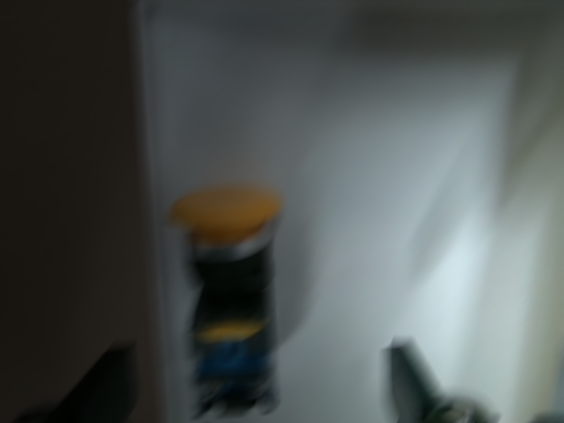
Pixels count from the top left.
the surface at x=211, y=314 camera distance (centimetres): 14.5
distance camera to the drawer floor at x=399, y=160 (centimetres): 15.9
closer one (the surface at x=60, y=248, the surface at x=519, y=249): surface at x=519, y=249
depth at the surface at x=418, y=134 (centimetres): 15.5
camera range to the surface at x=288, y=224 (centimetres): 16.9
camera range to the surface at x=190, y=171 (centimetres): 16.1
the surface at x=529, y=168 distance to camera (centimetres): 15.1
